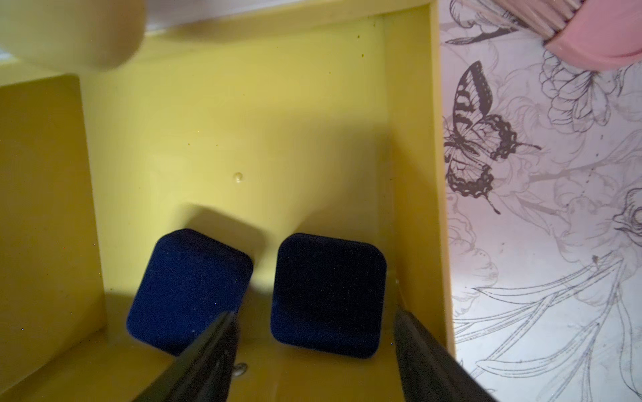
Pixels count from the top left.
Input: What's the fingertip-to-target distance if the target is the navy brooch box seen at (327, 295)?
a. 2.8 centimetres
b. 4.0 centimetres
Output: a
